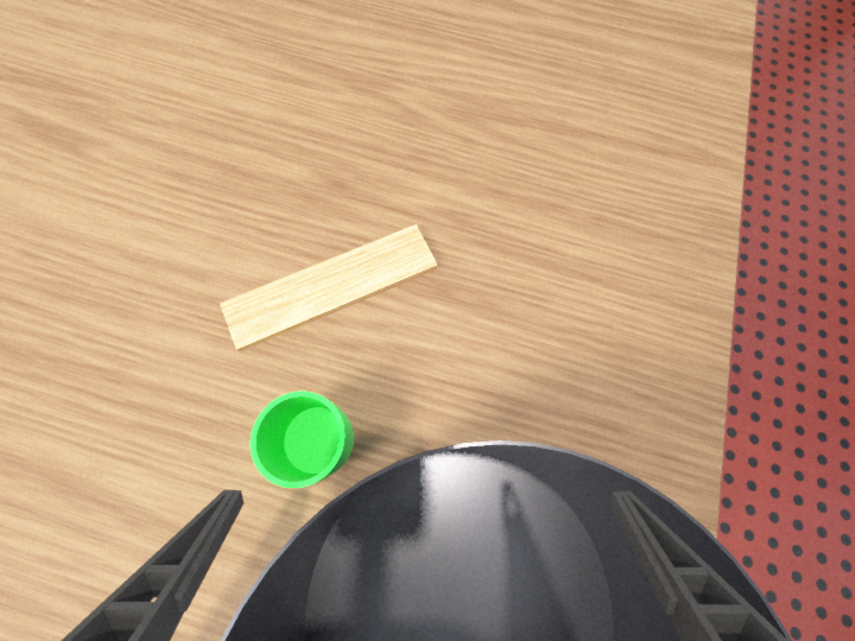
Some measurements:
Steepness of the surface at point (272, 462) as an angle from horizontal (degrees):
89
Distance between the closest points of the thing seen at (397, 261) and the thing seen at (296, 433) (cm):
5
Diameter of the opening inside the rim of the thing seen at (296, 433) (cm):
4
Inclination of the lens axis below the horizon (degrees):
73
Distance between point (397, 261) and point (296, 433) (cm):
12
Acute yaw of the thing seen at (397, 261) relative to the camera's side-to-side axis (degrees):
26
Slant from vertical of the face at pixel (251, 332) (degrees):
90
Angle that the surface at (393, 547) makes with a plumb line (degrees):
90
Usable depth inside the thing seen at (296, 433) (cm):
4
